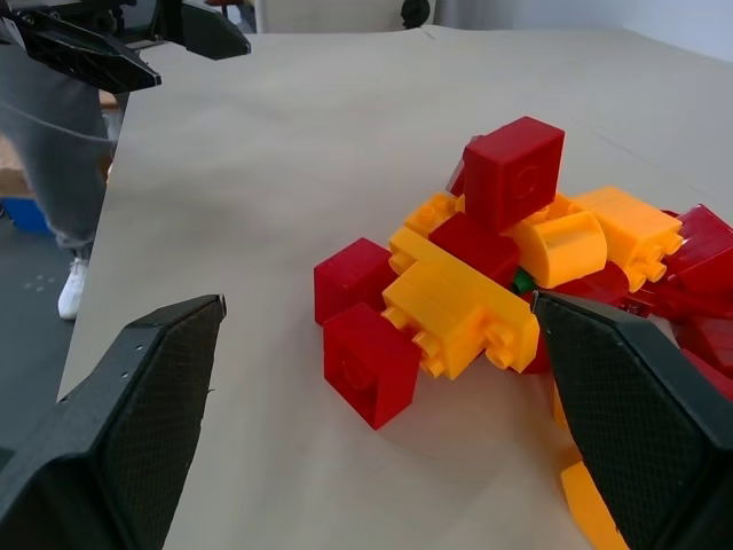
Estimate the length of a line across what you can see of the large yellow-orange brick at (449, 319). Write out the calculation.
True span ≈ 5.5 cm
Endpoints: (393, 284), (525, 367)
Span in the image = sqrt((525 - 393)^2 + (367 - 284)^2) = 156 px
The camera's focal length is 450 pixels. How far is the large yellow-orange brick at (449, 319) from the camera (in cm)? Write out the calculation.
Distance from the camera = focal length * true span / span in the image = 450 * 5.5 / 156 = 15.9 cm
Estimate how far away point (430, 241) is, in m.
0.178
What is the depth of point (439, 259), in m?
0.169
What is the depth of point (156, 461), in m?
0.067
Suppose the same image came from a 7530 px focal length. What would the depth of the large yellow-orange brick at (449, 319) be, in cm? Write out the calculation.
Distance from the camera = focal length * true span / span in the image = 7530 * 5.5 / 156 = 265.5 cm
